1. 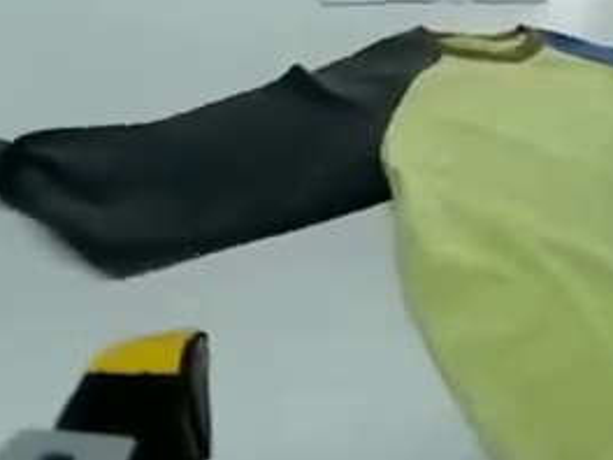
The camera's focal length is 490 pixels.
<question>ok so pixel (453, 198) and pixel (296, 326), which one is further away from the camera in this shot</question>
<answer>Pixel (453, 198)</answer>
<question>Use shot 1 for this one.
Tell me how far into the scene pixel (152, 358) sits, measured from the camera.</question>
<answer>~10.3 centimetres</answer>
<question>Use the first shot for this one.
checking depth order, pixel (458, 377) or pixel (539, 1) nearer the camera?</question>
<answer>Pixel (458, 377)</answer>
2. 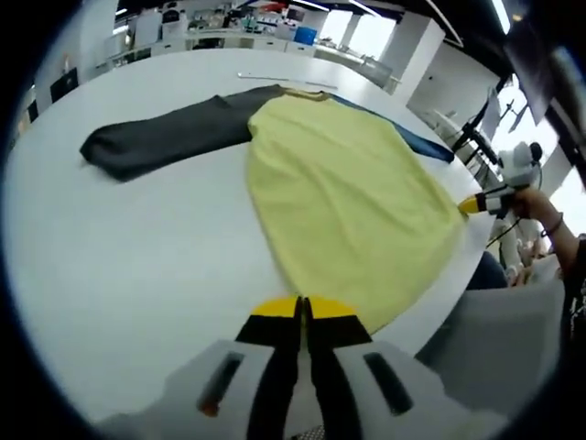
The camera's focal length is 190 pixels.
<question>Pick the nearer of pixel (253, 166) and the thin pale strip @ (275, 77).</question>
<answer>Pixel (253, 166)</answer>
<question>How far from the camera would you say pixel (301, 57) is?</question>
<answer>~75.0 centimetres</answer>
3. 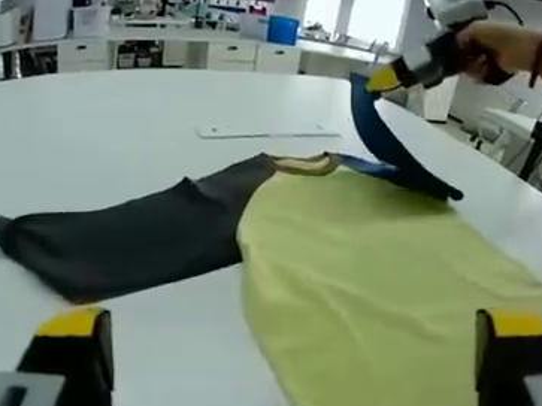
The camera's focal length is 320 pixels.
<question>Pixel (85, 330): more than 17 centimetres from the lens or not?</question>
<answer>No</answer>
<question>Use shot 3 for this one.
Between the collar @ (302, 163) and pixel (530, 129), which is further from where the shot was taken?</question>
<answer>Pixel (530, 129)</answer>
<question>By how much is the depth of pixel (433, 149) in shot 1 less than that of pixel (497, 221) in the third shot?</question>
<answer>12.7 centimetres</answer>
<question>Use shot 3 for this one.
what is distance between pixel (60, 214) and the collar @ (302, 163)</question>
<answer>~35.3 centimetres</answer>
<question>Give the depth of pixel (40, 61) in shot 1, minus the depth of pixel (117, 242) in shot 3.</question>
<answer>12.7 centimetres</answer>
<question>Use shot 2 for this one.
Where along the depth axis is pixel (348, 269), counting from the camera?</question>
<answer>~15.9 centimetres</answer>
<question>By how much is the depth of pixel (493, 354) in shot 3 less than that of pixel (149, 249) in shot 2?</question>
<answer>4.8 centimetres</answer>
